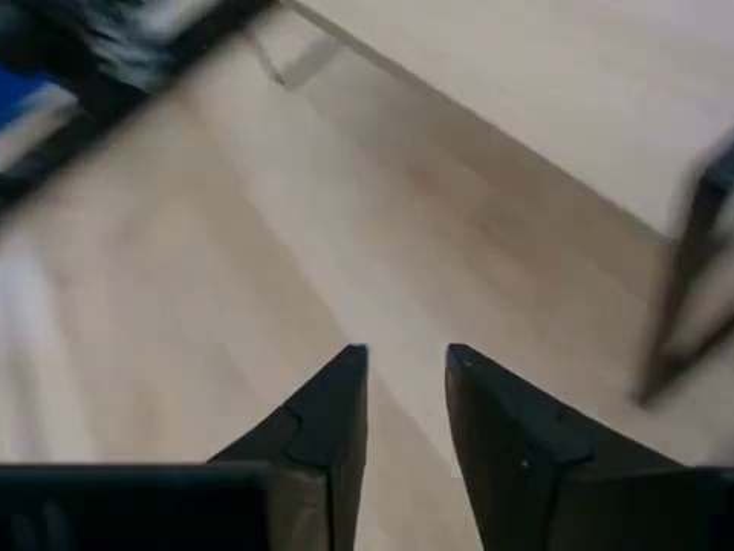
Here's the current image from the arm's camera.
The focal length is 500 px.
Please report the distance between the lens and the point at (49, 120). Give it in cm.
approx. 57.6 centimeters

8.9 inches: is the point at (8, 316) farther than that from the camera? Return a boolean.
true

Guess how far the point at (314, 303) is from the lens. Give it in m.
approx. 0.349 meters

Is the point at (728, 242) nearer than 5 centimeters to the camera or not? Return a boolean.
false

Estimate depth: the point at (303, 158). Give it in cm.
approx. 42.2 centimeters

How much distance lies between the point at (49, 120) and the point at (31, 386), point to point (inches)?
approx. 13.5 inches

